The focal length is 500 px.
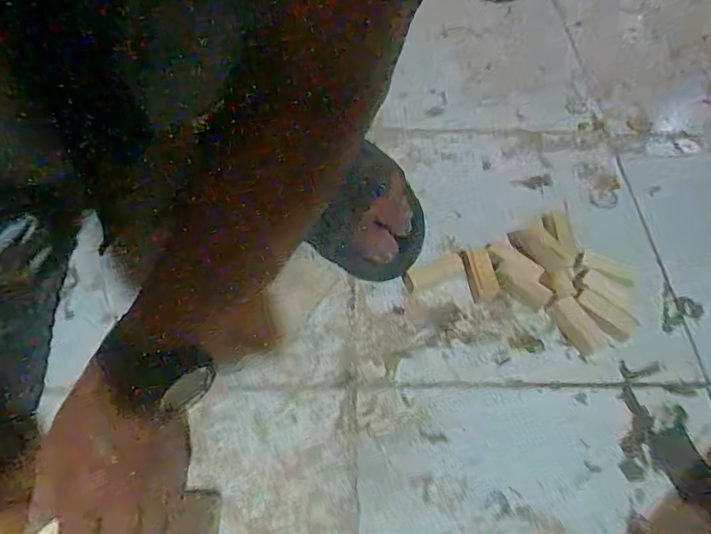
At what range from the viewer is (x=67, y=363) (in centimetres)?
42.2

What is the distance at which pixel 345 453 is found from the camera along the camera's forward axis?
37.3 cm

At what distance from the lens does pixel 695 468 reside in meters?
0.37

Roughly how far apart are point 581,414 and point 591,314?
0.09 metres

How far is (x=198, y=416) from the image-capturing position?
1.257ft

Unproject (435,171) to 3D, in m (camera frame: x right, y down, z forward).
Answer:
(0.087, -0.103, 0.545)

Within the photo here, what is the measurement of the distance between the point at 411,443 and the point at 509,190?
291 millimetres

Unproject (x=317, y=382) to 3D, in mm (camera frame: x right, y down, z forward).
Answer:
(-31, 95, 403)

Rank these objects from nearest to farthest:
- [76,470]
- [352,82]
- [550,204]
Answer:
[352,82] → [76,470] → [550,204]

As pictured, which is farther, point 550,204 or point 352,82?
point 550,204

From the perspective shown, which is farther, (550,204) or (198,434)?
(550,204)

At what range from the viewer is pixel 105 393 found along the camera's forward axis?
344 mm

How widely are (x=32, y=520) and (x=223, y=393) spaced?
145 mm

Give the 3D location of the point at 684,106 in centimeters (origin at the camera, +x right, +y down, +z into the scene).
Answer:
(38.8, -18.9, 59.2)

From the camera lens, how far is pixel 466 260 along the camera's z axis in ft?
1.51

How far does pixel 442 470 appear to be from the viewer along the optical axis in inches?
14.51

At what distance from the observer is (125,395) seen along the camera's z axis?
346mm

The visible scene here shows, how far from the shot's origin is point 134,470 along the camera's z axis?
33.7 centimetres

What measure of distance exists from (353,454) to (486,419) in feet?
0.36

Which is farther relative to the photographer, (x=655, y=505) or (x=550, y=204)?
(x=550, y=204)

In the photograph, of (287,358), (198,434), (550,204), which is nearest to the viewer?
(198,434)

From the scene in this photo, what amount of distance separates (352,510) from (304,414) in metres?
0.08

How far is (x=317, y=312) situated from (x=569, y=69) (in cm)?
44.7
